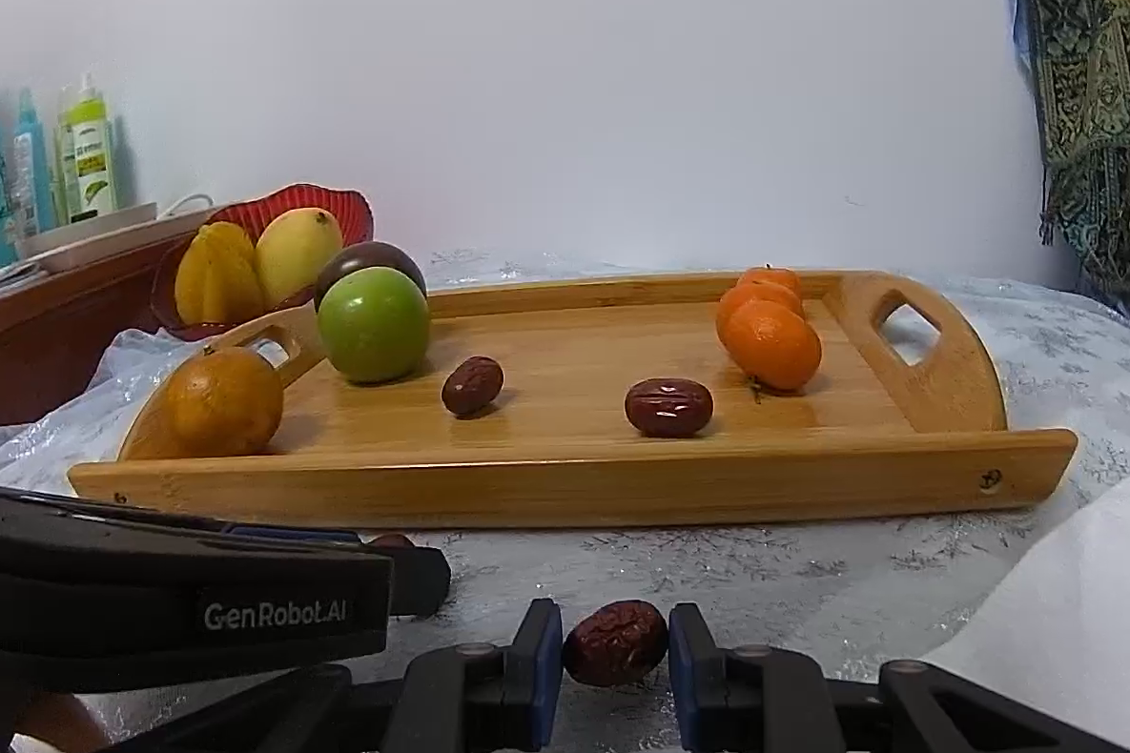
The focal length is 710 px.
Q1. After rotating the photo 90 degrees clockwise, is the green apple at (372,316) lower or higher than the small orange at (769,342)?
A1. Higher.

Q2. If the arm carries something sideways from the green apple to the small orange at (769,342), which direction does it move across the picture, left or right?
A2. Right.

